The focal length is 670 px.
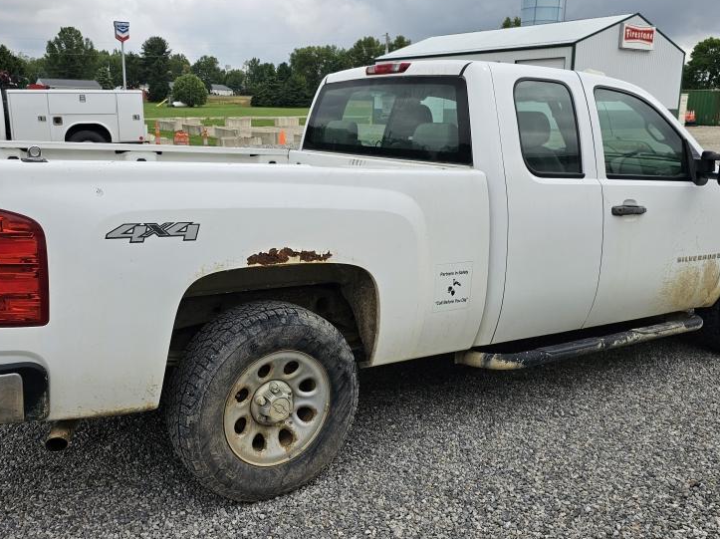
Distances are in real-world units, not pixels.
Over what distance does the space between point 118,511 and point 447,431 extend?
1630 millimetres

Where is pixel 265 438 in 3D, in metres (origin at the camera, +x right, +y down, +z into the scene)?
(-0.40, 0.71, 2.84)

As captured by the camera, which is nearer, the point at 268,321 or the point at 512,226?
the point at 268,321

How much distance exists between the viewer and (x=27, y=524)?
8.72ft

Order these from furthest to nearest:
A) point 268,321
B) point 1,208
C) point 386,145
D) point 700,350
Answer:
point 700,350 > point 386,145 > point 268,321 > point 1,208

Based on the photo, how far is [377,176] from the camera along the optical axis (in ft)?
9.40

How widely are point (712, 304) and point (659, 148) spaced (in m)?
1.20

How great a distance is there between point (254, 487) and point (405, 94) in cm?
222

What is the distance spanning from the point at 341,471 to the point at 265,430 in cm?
50

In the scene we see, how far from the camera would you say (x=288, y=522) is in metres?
2.74

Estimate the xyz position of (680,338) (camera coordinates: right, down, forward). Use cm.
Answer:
(238, 51, 503)

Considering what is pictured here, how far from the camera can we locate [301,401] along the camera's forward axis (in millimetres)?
2879

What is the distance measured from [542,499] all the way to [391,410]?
103 centimetres

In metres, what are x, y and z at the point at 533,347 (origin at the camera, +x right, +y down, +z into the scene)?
(1.09, 0.49, 4.24)

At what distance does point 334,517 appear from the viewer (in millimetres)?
2780

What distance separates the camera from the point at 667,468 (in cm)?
321

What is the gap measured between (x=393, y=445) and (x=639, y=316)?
180cm

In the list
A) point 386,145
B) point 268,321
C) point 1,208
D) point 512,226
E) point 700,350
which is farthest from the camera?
point 700,350

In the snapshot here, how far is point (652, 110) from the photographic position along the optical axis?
4.01m

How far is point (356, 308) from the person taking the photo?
10.4ft

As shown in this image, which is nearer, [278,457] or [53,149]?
[278,457]

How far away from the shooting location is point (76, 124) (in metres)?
14.2

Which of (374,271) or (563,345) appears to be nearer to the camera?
(374,271)
